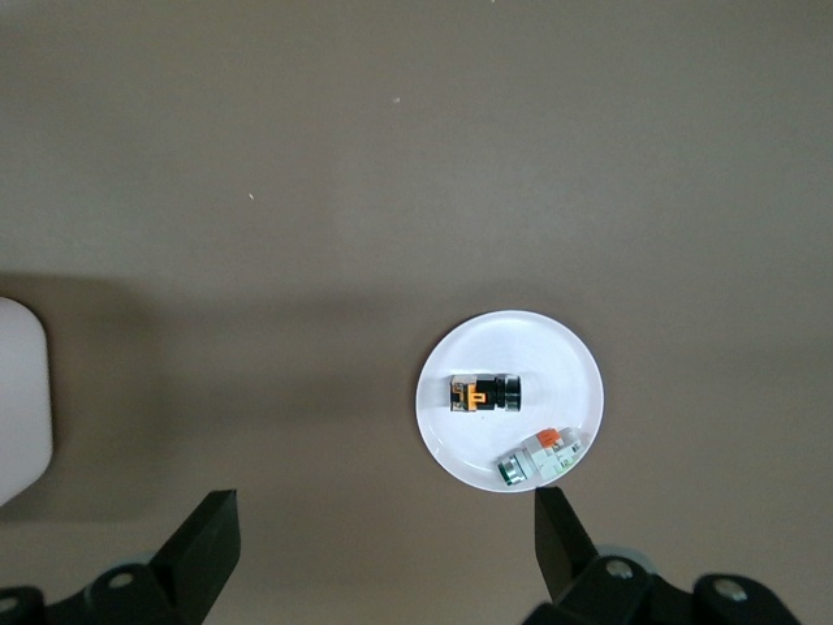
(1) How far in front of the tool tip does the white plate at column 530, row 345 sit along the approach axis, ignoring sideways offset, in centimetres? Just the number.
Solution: 33.4
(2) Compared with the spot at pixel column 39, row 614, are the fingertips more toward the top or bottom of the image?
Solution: top
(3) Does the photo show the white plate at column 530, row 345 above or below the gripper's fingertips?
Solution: above
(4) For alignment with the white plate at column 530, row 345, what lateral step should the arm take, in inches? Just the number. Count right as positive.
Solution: 4.9
